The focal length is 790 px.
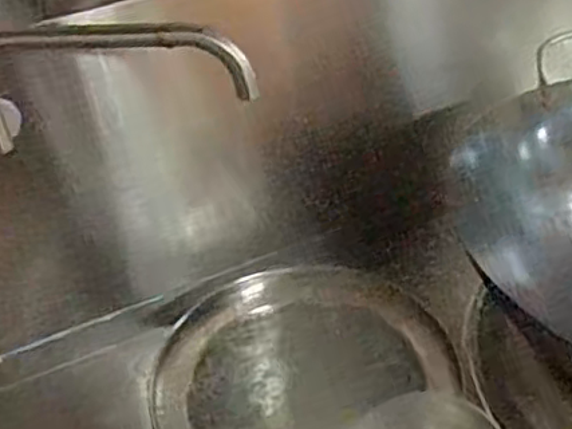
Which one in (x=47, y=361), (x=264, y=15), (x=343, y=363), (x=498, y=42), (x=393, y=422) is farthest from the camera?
(x=498, y=42)

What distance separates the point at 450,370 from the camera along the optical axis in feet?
2.58

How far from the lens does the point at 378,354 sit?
81.0cm

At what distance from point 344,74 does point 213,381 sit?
4.682 feet

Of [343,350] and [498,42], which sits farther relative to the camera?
[498,42]

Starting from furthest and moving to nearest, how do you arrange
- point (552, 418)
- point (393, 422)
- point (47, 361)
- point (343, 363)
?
point (47, 361) → point (343, 363) → point (552, 418) → point (393, 422)

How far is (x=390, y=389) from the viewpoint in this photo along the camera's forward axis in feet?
2.60

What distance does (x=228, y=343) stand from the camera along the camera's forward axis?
0.85 meters

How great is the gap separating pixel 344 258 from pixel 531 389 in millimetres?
269

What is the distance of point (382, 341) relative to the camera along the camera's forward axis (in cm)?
81.4

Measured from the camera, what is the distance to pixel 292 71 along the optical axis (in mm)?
2083

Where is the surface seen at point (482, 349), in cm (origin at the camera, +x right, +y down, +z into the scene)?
(20.3, 13.9, 81.5)

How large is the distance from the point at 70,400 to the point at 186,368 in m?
0.27

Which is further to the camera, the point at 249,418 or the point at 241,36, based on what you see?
the point at 241,36

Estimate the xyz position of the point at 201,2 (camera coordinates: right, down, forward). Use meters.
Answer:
(-0.208, -0.522, 1.940)

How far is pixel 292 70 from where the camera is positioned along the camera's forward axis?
81.98 inches

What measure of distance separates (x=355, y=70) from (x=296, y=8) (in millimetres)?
229

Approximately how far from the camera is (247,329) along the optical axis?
34.08 inches

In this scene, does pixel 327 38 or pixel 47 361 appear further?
pixel 327 38

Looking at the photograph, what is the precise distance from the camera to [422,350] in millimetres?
807

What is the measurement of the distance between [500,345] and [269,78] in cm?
141.3

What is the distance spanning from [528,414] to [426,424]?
26.2cm

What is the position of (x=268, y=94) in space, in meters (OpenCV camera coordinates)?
(-0.046, -0.318, 2.094)
